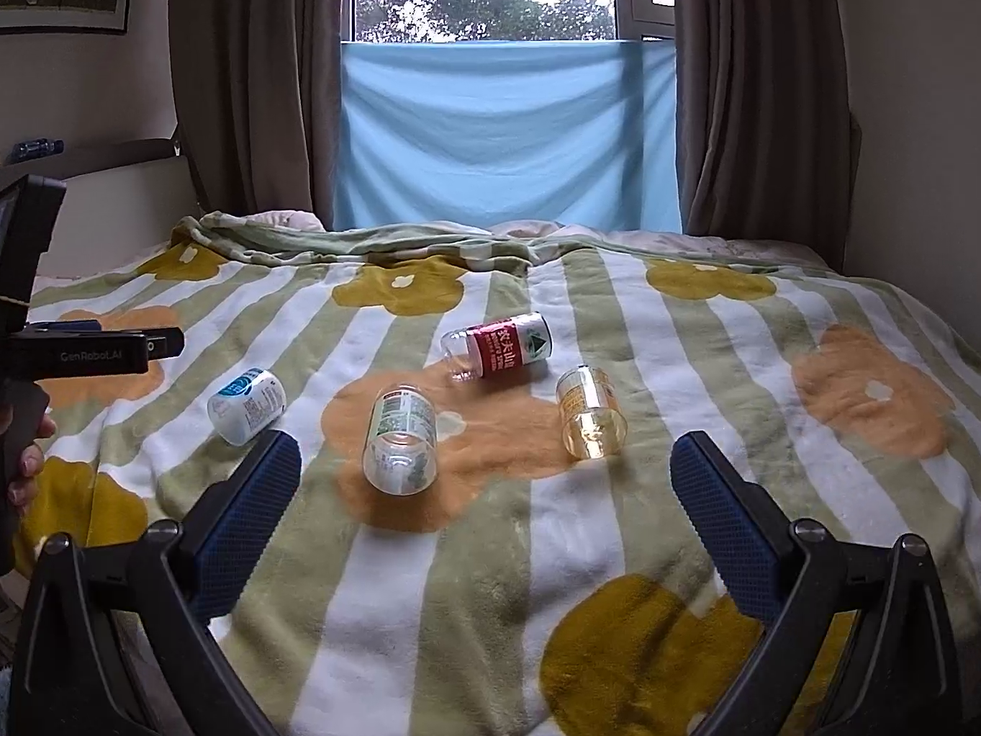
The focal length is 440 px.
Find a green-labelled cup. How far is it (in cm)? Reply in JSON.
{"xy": [401, 430], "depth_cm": 33.6}
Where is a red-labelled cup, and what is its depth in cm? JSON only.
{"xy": [502, 351], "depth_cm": 50.7}
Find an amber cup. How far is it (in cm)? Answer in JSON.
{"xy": [590, 412], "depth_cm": 38.3}
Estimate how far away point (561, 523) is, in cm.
30.5
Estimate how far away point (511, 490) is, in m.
0.346
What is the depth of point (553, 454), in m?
0.385
